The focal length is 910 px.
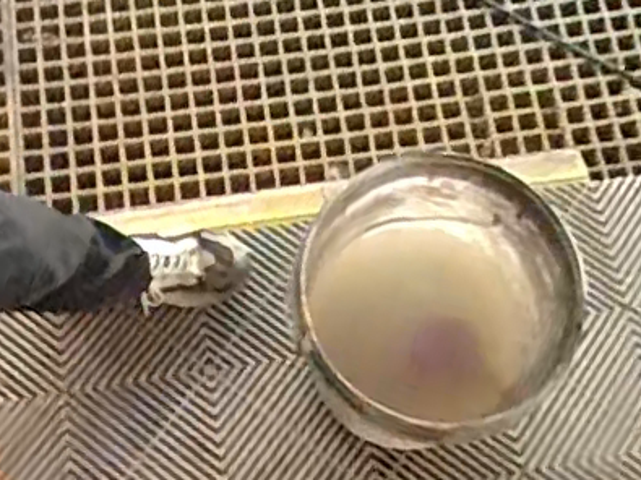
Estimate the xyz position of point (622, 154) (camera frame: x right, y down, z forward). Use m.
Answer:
(0.623, -0.176, 1.892)

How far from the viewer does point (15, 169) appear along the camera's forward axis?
1.612 m

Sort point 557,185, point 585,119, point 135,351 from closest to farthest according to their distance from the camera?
point 135,351 → point 557,185 → point 585,119

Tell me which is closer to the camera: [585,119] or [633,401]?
[633,401]

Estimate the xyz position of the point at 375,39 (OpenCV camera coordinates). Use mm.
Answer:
(117, -425, 1941)

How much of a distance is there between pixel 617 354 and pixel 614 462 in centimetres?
19.0

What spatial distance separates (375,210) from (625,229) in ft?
2.040

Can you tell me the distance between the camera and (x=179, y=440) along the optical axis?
1.382 metres

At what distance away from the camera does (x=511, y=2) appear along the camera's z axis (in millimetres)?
2146

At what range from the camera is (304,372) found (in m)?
1.431

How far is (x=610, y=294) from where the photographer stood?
161.1 cm

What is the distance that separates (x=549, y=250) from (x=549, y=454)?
1.136 feet

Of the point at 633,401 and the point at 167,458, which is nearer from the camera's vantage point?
the point at 167,458

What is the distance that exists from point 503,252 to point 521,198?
0.107 meters

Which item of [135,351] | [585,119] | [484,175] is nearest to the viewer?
[484,175]

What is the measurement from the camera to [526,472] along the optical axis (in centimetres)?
141.4

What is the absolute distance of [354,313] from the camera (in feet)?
4.694

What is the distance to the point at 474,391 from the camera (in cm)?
135.7

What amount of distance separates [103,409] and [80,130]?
1.812 ft

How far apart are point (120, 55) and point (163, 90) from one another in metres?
0.102

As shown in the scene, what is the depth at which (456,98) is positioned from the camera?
1920mm

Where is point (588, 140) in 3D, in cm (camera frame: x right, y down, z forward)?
(57.0, -21.2, 195.0)

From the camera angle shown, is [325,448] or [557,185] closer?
[325,448]
